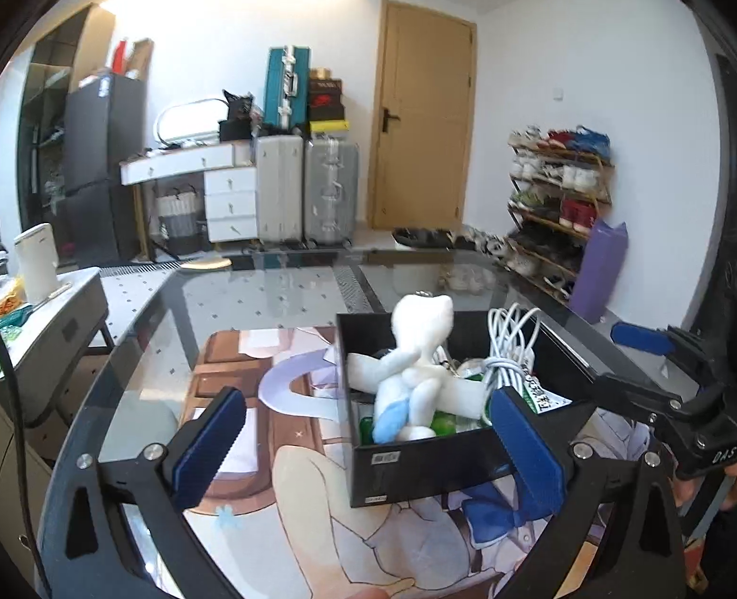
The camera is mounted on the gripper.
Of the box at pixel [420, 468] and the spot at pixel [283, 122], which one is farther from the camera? the spot at pixel [283, 122]
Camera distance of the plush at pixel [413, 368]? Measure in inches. 5.7 in
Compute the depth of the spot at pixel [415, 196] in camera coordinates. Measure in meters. 2.449 m
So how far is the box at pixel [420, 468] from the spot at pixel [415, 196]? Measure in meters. 2.553 m
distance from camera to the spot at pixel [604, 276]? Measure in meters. 1.111 m
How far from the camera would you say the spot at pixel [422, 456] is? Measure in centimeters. 12.8 cm
